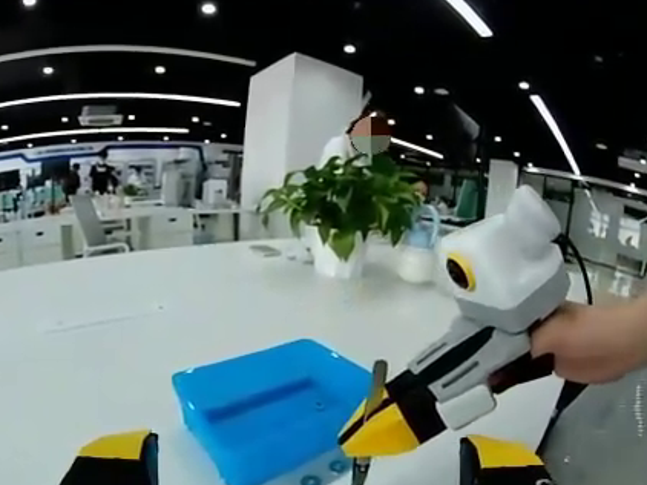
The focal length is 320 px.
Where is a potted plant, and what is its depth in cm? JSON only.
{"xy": [357, 197], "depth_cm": 70.6}
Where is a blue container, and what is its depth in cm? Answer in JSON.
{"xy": [269, 410], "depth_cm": 31.6}
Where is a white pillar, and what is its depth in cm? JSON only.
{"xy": [302, 100], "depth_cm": 280.8}
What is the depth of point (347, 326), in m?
0.547
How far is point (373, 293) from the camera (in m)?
0.730
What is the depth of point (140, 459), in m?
0.078
